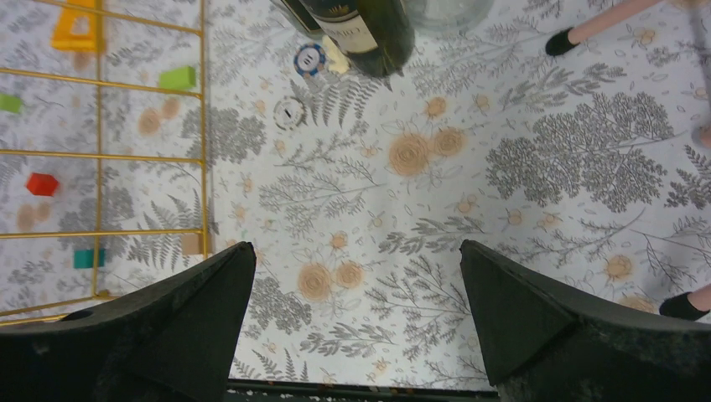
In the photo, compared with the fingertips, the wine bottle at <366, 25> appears higher.
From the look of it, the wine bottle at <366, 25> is 0.295 m from the camera.
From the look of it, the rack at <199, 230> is 0.430 m from the camera.
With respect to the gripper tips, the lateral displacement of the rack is 0.190 m left.
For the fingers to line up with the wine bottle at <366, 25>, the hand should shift 0.007 m right.
